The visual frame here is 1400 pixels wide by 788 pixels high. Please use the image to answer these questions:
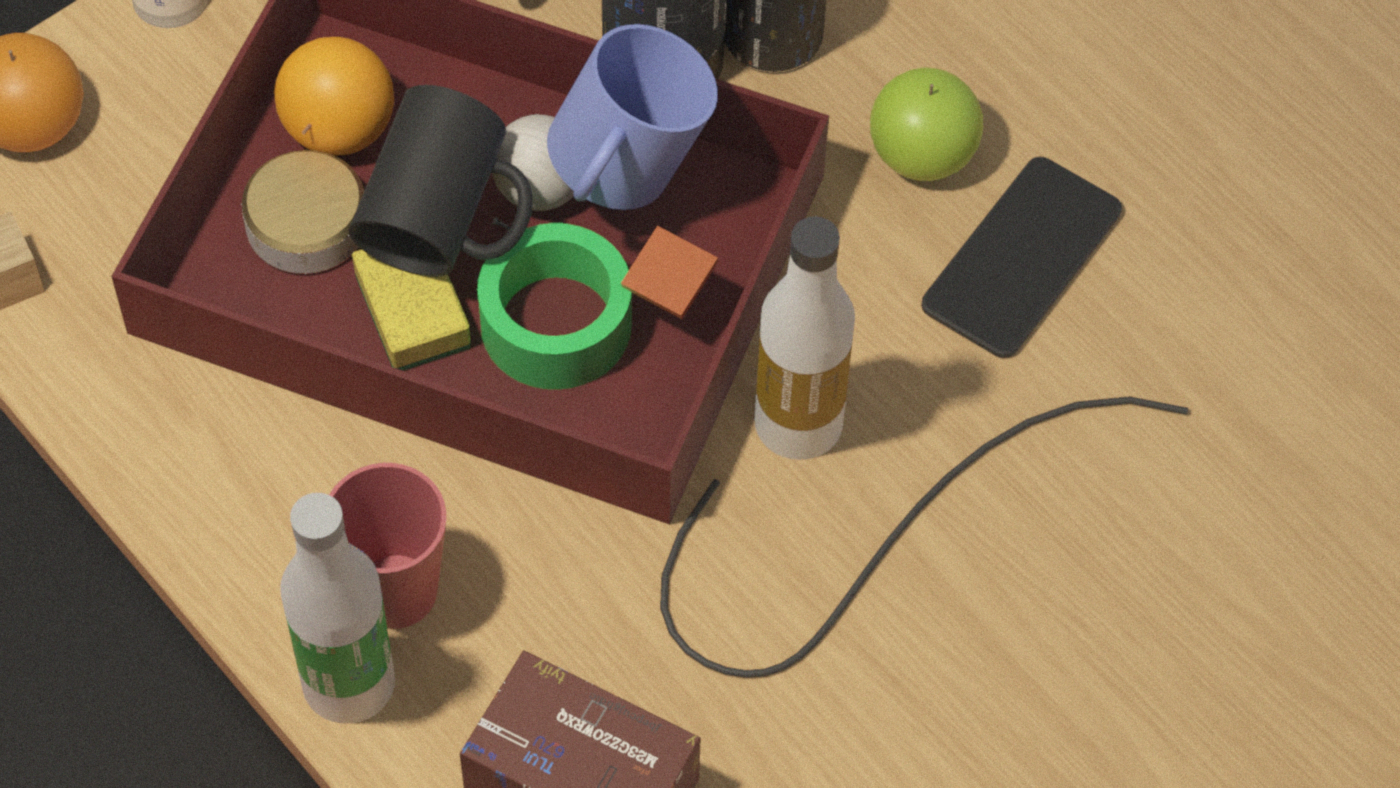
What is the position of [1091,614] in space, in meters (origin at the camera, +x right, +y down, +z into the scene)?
(0.257, 0.145, 2.047)

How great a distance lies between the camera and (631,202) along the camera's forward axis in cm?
213.1

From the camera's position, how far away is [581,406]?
211.5 centimetres

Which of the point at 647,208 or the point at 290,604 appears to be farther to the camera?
the point at 647,208

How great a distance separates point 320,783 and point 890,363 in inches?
18.98

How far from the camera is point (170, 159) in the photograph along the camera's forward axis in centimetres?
221.3

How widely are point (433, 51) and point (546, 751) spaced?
58.8 centimetres

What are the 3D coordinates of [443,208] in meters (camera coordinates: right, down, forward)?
(-0.171, -0.123, 2.076)

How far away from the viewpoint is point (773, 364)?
79.09 inches

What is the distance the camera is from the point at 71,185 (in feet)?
7.221

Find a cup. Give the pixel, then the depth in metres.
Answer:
(396,534), 2.036 metres

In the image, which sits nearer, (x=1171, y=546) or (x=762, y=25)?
(x=1171, y=546)

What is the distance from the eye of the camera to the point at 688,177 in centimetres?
220.9

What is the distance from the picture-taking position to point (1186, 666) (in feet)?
6.660

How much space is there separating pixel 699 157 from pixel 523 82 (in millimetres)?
142

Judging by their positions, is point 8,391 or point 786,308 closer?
point 786,308

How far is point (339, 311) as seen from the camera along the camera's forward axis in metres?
2.150

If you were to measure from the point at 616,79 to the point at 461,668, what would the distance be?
42.8cm
